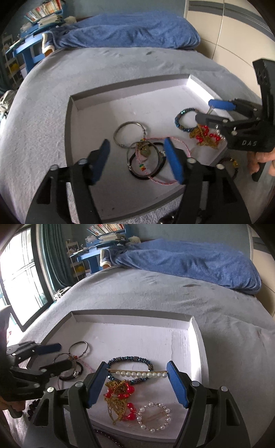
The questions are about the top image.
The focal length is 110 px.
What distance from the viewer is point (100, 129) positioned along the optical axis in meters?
0.156

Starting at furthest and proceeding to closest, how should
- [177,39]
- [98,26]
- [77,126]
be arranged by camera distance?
[177,39] > [98,26] > [77,126]

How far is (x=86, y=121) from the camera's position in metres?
0.164

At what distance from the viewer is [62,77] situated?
27.8 centimetres

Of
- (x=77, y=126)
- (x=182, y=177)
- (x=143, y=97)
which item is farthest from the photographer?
(x=143, y=97)

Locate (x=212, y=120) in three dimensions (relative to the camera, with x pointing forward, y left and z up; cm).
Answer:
(11.3, -9.8, -0.9)

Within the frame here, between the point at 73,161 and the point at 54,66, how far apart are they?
0.483 metres

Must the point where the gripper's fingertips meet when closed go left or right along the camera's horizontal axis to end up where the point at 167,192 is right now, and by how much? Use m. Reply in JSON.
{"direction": "right", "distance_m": 0.036}

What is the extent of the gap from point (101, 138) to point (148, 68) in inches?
11.42

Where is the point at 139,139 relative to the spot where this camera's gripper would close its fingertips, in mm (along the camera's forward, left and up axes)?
(20, -3, -1)

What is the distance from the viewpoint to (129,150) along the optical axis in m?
0.137

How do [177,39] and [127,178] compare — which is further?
[177,39]

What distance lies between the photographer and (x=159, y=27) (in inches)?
26.83

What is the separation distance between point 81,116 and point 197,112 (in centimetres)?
22.0

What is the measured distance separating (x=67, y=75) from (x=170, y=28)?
0.879 m

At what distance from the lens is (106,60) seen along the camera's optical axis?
1.242 ft

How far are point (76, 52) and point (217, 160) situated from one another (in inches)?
30.87

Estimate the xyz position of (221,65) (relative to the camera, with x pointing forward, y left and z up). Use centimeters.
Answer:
(96.4, -112.2, 64.9)

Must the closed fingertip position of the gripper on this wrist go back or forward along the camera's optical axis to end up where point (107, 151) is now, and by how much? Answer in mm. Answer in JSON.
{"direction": "back", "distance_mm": 29}

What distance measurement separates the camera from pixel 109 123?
165 mm

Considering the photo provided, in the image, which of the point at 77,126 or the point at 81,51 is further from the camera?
the point at 81,51

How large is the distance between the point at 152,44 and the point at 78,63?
0.596 meters

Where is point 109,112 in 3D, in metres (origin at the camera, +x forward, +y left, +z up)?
(0.181, 0.048, 0.002)

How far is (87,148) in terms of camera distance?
5.16 inches

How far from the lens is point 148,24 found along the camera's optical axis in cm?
68.1

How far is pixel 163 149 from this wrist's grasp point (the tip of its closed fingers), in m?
0.040

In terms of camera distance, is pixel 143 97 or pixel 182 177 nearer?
pixel 182 177
